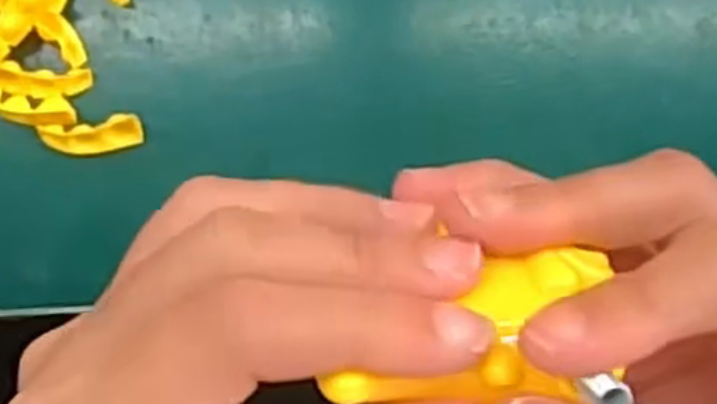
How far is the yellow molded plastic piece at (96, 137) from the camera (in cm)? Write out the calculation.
Opposite edges: (42, 143), (142, 128)
True size ≈ 3.0 cm
Size in the image = sqrt((142 - 42)^2 + (143 - 128)^2) = 101 px
Focal length ≈ 1020 px
Distance from the camera = focal length * true size / size in the image = 1020 * 3.0 / 101 = 30.3 cm
